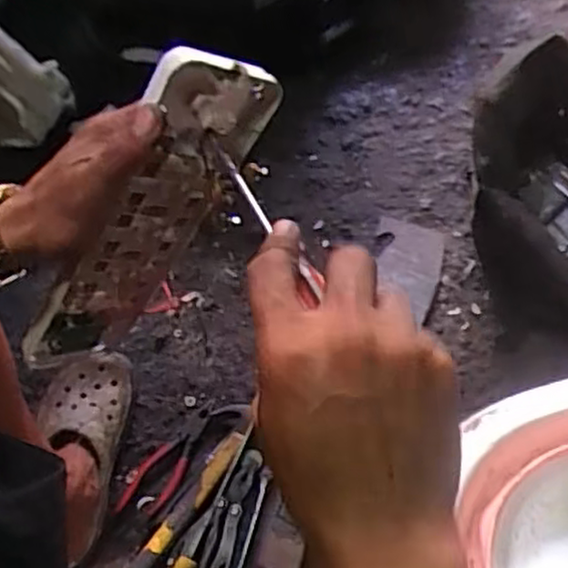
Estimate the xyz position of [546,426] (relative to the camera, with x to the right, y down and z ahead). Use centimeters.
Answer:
(29.7, 16.1, 79.3)

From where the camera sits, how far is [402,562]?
265mm

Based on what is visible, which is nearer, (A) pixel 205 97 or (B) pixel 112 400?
(A) pixel 205 97

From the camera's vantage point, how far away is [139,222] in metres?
0.483

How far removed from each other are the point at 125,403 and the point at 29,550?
1.121 ft

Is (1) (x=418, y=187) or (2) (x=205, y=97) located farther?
(1) (x=418, y=187)

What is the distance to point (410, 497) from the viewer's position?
0.905 feet

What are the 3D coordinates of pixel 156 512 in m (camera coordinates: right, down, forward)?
(-0.153, 0.275, 0.853)

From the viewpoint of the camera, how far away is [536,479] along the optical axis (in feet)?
2.596

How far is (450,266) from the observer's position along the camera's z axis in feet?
3.273

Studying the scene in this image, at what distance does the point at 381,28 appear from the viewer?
3.846 ft

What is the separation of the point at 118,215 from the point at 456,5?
0.902 meters

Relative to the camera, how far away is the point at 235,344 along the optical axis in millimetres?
955

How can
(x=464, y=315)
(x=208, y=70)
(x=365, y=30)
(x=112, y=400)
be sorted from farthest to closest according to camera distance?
(x=365, y=30), (x=464, y=315), (x=112, y=400), (x=208, y=70)

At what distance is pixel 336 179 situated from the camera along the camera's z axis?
1062 mm

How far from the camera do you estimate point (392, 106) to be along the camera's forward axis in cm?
109.9

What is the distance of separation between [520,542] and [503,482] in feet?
0.221

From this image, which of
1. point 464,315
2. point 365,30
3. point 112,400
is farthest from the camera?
point 365,30

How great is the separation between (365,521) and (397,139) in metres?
0.877

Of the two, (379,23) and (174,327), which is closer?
(174,327)

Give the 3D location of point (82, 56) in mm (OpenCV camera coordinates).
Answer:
(-300, -338, 1112)

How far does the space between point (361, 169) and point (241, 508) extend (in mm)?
519

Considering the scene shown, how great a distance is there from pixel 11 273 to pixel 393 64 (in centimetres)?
83.1
